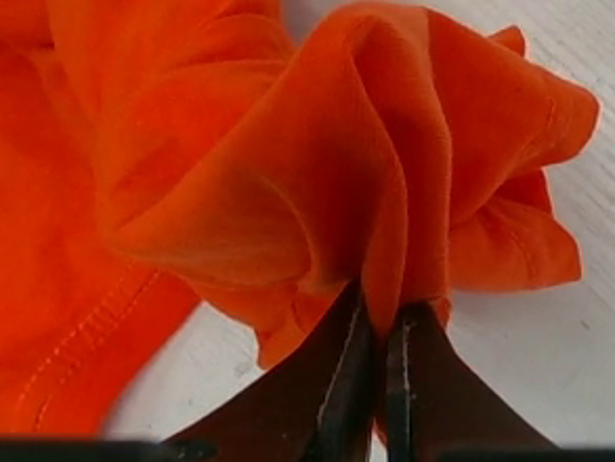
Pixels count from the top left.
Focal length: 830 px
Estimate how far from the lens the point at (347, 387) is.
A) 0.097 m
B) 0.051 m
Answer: A
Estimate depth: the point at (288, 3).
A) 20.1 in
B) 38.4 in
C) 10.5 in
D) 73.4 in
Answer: C
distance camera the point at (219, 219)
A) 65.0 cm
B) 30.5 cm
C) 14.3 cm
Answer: C
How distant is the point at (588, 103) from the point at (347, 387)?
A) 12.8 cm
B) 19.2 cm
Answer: A
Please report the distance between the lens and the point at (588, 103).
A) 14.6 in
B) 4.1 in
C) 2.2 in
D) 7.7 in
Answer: D
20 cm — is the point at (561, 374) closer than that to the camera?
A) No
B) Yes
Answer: A
